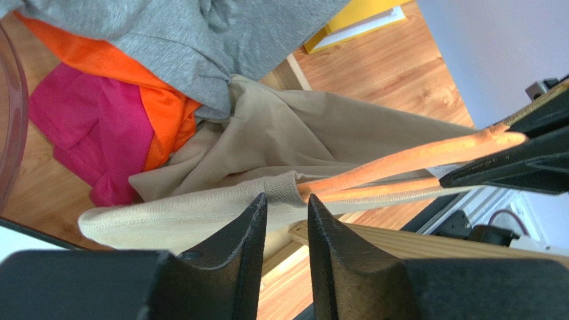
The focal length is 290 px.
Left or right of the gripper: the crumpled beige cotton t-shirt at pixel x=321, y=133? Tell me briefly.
Going by the photo, right.
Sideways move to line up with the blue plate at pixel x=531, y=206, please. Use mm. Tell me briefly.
I can't see the blue plate here.
